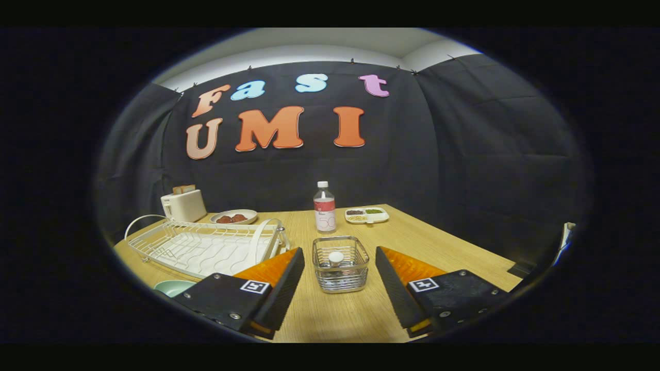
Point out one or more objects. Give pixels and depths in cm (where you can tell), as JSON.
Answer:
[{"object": "divided white tray", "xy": [366, 214], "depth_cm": 61.2}, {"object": "white cap", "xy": [323, 184], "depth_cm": 46.6}, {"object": "white wire dish rack", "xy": [201, 245]}, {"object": "cream toaster", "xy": [183, 204]}, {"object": "wooden table", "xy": [361, 314], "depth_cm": 17.3}, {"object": "small wire basket", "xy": [341, 271]}]

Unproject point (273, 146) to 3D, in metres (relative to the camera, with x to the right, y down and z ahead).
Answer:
(-0.286, -0.250, 0.731)

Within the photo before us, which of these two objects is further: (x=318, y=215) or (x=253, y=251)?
(x=318, y=215)

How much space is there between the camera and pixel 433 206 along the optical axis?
85.1 cm

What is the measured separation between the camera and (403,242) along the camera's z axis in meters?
0.394

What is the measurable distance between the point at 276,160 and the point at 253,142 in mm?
162

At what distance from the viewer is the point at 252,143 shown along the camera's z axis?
0.717 metres

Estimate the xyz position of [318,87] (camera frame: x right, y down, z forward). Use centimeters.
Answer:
(-7.9, -62.7, 72.1)

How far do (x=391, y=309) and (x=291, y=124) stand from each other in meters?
0.836

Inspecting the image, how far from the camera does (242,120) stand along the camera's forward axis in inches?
27.43

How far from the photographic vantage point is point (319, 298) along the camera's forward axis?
0.705 feet

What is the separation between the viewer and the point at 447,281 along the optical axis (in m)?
0.065

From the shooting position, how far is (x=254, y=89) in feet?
2.238

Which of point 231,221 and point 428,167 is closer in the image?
point 231,221

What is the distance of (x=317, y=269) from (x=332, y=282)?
38 mm

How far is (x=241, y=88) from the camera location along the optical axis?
0.668 m

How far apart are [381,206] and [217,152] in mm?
888
